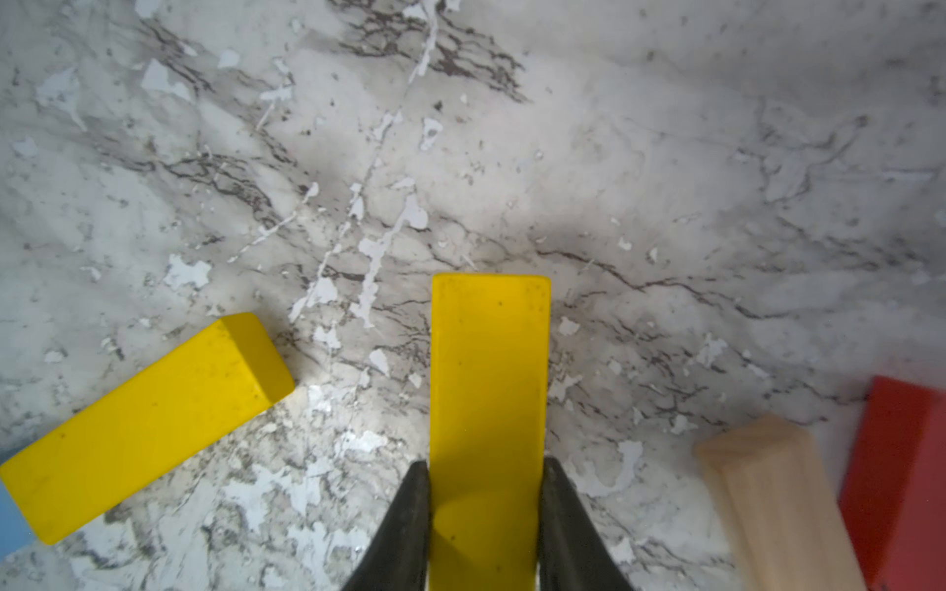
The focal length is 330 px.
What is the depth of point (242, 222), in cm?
11.3
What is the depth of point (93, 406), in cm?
10.3
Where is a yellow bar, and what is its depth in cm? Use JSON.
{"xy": [490, 311], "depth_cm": 8.0}
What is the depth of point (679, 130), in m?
0.107
